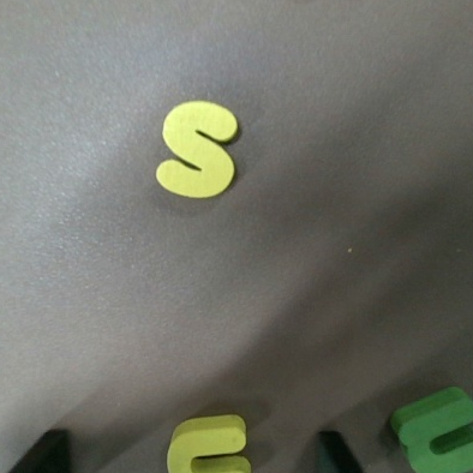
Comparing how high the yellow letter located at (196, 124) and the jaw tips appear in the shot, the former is higher.
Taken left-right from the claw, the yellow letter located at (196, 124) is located 4 millimetres right.
